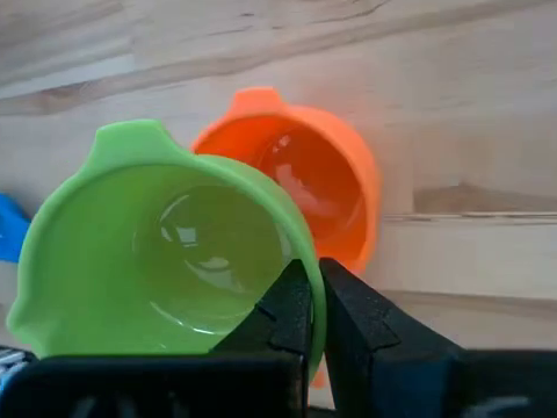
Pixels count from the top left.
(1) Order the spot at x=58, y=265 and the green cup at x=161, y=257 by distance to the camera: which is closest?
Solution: The spot at x=58, y=265 sits closer.
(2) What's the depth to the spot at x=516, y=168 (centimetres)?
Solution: 16.2 cm or so.
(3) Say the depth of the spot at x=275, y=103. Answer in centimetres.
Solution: Somewhere near 13.8 cm.
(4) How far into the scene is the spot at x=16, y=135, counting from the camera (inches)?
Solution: It's about 10.5 in away.
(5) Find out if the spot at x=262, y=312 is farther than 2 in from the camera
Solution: yes
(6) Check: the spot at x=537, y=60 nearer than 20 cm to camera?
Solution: yes
